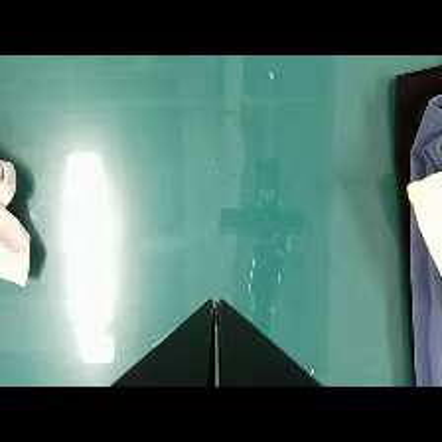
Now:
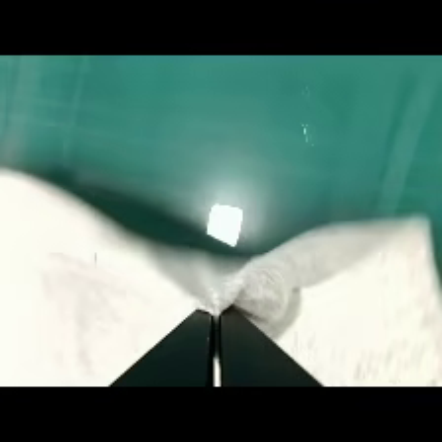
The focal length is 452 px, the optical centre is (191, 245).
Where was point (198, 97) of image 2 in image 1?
out of view
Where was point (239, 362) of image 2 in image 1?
on the gripper
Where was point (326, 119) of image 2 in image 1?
out of view
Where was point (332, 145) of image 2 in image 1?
out of view
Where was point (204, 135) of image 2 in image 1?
out of view
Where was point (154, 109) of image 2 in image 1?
out of view
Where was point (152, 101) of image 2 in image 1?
out of view
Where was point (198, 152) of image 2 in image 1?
out of view
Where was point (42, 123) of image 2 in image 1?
out of view
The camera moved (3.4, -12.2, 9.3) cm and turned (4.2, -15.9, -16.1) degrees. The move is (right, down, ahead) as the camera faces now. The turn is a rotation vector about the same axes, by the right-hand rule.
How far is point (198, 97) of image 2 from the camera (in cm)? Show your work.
In image 1: out of view, so can't triangulate
Depth by eye ~ 31.4 cm
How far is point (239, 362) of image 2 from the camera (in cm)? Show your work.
In image 1: it moves with the camera, so can't triangulate
Depth by eye ~ 11.5 cm
